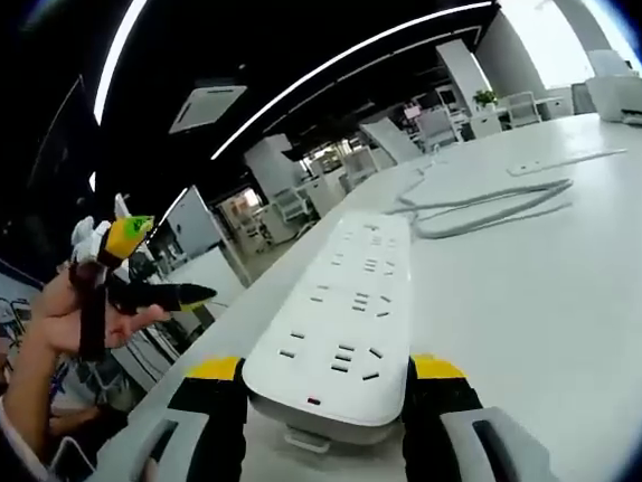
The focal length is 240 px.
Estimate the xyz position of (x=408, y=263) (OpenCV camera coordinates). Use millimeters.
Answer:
(68, 17, 174)

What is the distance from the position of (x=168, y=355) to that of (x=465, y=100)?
6107 mm

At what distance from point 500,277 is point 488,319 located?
0.04 meters

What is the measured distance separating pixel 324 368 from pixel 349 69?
5483mm

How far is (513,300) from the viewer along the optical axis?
10.9 centimetres

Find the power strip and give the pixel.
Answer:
[353, 305]

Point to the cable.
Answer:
(493, 210)

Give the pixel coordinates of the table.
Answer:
(572, 317)

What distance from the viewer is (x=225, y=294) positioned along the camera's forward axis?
175.2 cm

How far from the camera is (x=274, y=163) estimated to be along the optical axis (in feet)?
17.81

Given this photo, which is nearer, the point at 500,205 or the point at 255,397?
the point at 255,397

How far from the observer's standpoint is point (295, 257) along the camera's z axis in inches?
16.60

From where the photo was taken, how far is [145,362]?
3.552 feet

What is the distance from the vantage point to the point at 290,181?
553.1cm

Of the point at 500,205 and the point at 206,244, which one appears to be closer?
the point at 500,205

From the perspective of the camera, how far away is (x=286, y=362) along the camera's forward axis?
93 mm

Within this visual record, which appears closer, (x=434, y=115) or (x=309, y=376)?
(x=309, y=376)

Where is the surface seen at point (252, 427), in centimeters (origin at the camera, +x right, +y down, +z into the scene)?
(-4.7, 12.4, 11.6)

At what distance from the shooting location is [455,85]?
12.622 ft

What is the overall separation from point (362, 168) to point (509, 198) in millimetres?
3380
